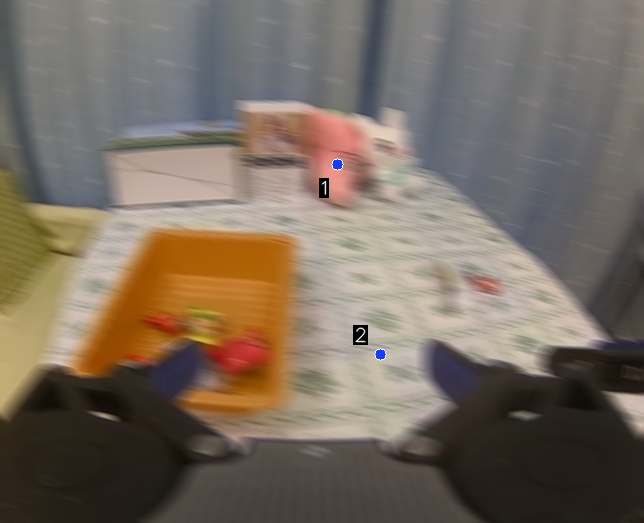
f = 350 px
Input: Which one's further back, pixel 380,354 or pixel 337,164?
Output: Pixel 337,164
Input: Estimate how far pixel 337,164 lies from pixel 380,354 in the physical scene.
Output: Approx. 0.432 metres
